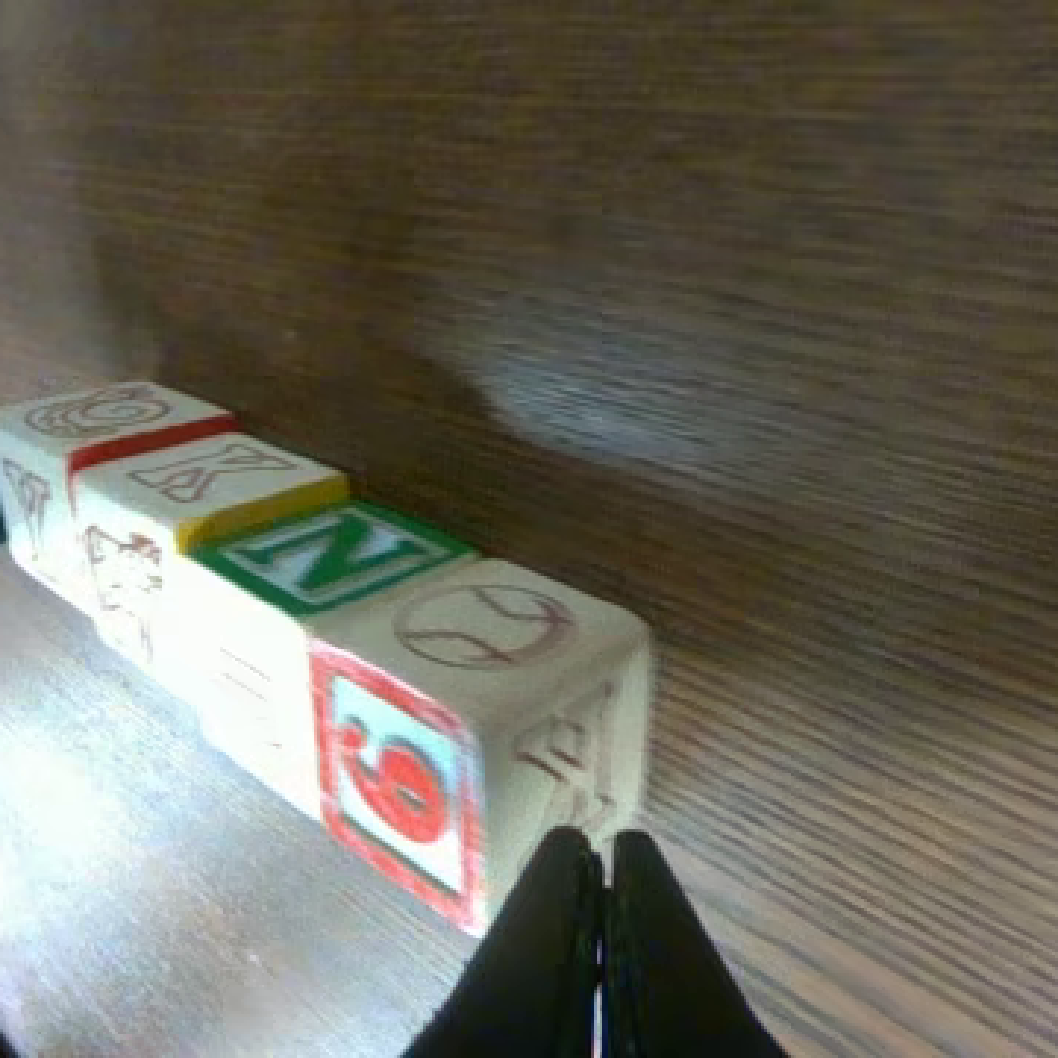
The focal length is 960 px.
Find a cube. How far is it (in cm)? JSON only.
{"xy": [57, 436], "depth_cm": 15.1}
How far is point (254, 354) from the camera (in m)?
0.158
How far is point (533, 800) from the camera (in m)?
0.106
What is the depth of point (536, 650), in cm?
11.0
